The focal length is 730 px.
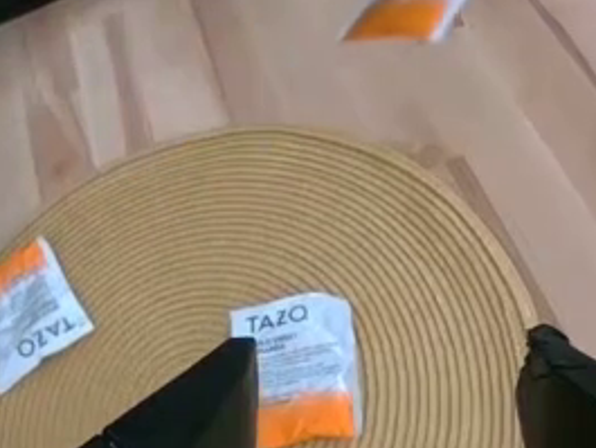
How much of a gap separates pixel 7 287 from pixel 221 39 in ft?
0.74

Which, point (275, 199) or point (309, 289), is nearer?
point (309, 289)

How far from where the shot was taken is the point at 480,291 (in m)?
0.38

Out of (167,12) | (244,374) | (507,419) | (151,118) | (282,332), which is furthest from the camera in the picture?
(167,12)

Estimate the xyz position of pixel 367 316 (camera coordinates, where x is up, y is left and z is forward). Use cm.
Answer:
(-4.9, -3.7, 38.5)

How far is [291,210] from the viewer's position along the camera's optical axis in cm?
43.4

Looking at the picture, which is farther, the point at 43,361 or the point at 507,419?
the point at 43,361

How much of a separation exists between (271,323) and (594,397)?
31.6 cm

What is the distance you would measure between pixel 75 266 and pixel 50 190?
0.234 ft

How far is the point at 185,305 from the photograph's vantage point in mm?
418

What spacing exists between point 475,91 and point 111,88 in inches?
10.19

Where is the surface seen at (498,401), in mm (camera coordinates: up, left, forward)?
(-85, -96, 343)

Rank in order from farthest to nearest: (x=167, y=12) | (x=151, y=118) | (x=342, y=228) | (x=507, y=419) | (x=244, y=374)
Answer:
(x=167, y=12), (x=151, y=118), (x=342, y=228), (x=507, y=419), (x=244, y=374)

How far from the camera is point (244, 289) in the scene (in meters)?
0.41

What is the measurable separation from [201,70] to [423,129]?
0.564 ft

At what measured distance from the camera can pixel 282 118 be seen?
18.86 inches

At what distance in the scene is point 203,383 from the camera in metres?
0.09

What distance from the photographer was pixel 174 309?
0.42 metres

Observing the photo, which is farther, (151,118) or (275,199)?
(151,118)

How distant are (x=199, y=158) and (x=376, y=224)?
5.17 inches

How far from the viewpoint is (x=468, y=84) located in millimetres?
453

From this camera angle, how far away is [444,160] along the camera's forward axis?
42.7cm

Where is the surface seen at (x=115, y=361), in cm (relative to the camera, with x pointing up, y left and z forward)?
(-7.7, 10.1, 41.1)
